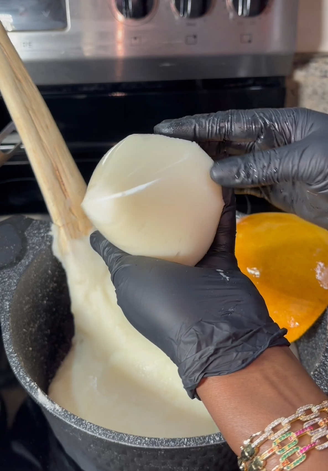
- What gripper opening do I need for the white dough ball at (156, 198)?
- 11 cm.
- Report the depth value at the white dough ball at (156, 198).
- 47 cm.
